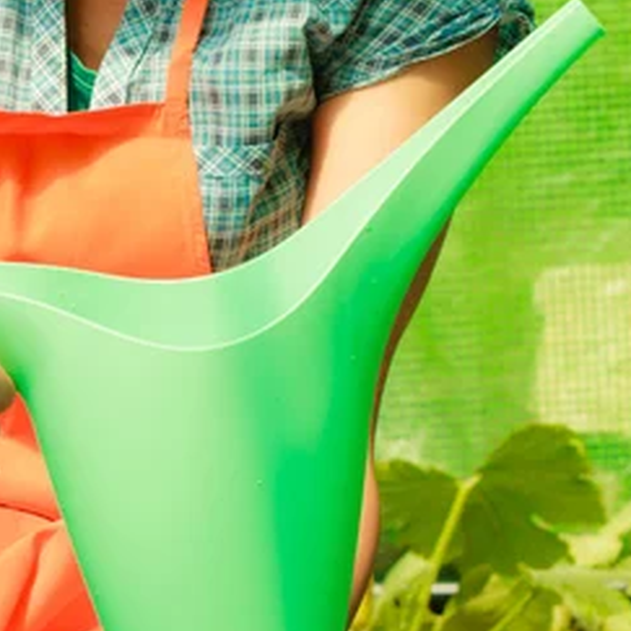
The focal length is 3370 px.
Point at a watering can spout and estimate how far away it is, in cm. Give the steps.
Location: (442, 164)
Edge pixels: (336, 292), (585, 9)
Apparent span = √((585 - 336)² + (292 - 9)²) = 377 px
Physical span ≈ 16.5 cm
Distance from the camera = focal length · physical span / apparent span = 3370 · 16.5 / 377 = 147.5 cm
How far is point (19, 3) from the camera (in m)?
1.81
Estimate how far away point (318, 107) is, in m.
1.83
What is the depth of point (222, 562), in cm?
149.8
